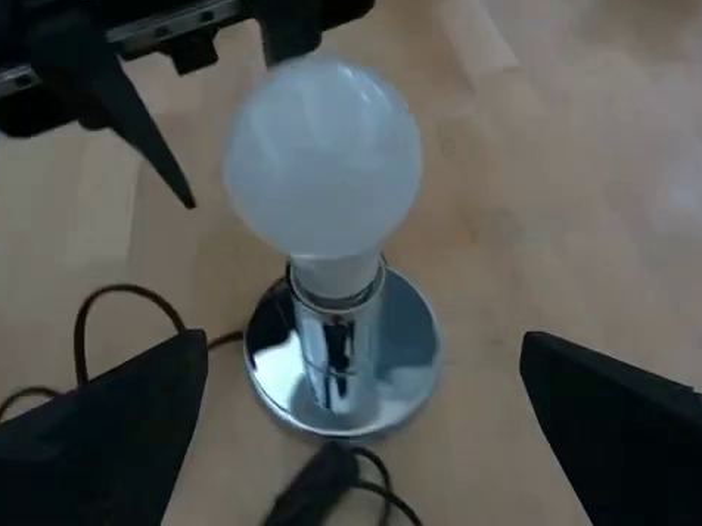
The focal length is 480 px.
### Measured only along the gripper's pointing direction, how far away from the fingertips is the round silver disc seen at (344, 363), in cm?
8.9

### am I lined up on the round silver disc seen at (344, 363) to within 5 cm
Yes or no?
no

